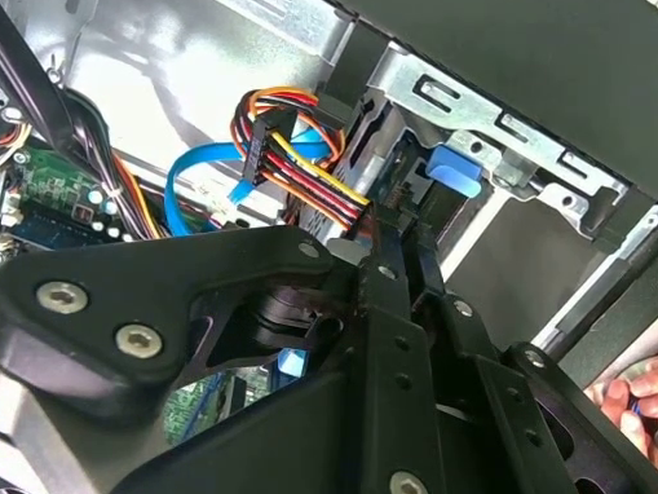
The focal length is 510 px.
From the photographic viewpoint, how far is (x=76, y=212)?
1.011 feet

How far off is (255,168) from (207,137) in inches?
6.35

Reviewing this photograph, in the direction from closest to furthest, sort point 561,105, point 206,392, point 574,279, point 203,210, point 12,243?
point 561,105, point 574,279, point 203,210, point 12,243, point 206,392

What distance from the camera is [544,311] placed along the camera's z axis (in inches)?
7.08

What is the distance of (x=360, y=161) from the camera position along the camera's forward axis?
0.182 metres

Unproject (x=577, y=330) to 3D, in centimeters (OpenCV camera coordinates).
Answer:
(8.4, 2.8, 16.7)

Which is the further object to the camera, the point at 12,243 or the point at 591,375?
the point at 12,243

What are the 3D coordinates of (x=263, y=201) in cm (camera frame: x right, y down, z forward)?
(-3.4, -2.4, 27.3)

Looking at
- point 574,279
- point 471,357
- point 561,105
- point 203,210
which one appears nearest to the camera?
point 471,357

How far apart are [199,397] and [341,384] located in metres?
0.331

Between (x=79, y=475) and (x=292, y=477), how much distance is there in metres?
0.028

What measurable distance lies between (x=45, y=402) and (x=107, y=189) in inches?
7.61

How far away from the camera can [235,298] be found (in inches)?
3.91

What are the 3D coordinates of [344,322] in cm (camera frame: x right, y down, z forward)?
(0.4, 1.7, 11.7)

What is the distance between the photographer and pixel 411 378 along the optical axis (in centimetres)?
8.5

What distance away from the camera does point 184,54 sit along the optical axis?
0.288m

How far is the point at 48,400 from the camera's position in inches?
2.78

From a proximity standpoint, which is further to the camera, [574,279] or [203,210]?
[203,210]

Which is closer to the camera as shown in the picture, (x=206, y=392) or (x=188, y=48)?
(x=188, y=48)

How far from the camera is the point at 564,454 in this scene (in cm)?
10.2

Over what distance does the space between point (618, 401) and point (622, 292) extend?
0.296 m

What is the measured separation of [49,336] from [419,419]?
0.053 m

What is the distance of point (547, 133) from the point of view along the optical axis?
0.136m
